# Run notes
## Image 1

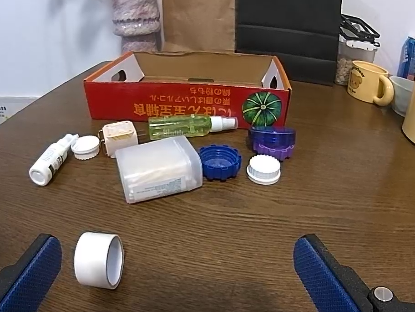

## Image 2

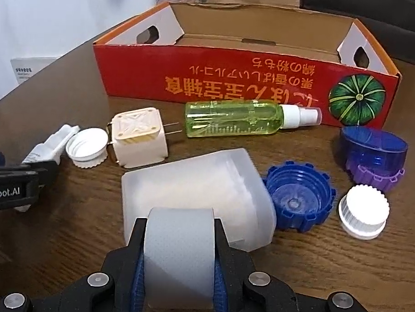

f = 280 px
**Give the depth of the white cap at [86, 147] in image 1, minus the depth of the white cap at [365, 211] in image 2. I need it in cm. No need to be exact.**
20

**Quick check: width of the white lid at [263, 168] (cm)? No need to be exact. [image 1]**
4

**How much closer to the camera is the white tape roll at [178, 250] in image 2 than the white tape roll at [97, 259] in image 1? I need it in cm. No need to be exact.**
9

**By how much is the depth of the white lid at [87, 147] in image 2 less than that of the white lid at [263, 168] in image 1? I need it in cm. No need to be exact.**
7

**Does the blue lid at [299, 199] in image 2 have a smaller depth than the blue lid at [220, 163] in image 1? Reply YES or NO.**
YES

